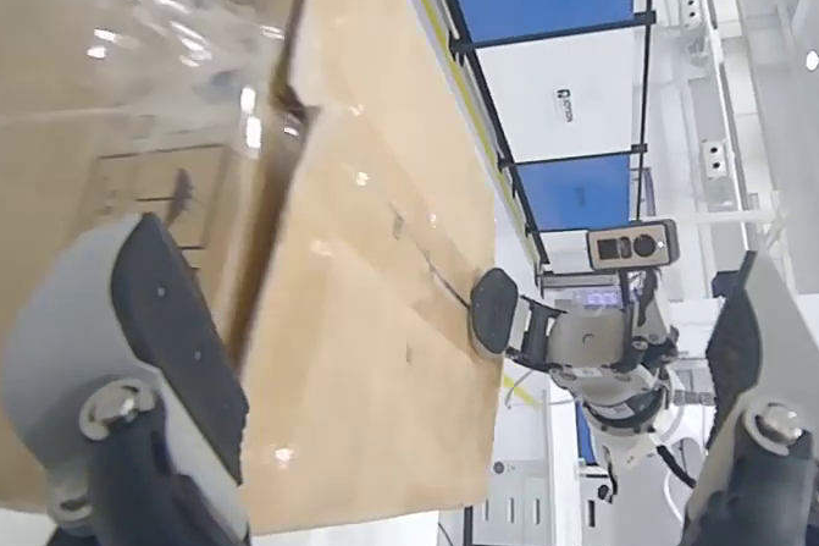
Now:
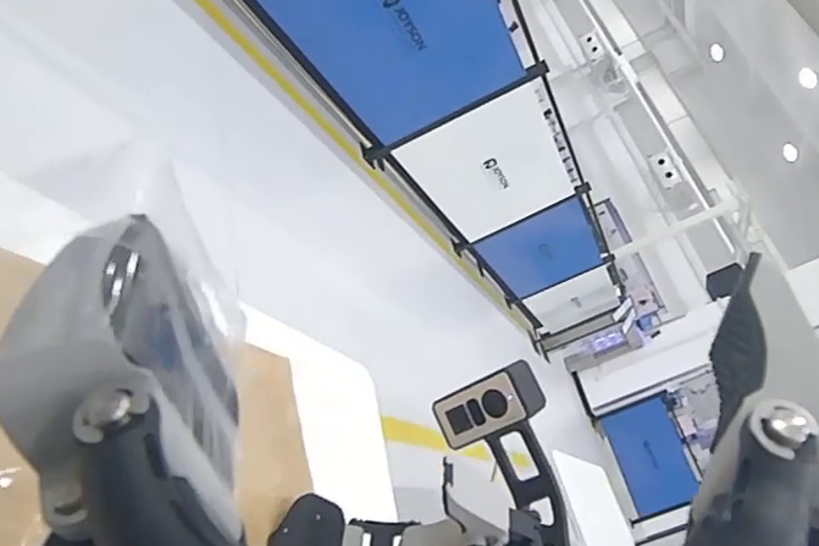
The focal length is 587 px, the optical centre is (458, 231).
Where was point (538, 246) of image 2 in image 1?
[575, 188]
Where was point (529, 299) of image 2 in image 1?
[546, 235]
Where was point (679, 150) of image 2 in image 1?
[735, 145]
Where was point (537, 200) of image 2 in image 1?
[592, 145]
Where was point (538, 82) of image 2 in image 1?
[641, 30]
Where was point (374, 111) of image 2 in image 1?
[474, 6]
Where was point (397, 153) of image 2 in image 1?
[480, 53]
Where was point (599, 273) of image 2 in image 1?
hidden
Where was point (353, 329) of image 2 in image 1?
hidden
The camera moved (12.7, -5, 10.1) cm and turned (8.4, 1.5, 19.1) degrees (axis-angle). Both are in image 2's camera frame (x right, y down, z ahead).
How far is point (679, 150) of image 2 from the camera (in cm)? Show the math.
Same point in image 1: (735, 145)
Lens distortion: small
Without the rotation = (735, 145) rotated by (-8.4, -1.5, -19.1) degrees = (683, 150)
Shift in x = 683 - 679 = 4 px, too small to triangulate
Depth: about 635.7 cm
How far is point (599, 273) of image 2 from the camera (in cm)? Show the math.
Same point in image 1: hidden, so can't triangulate
Depth: about 504.7 cm
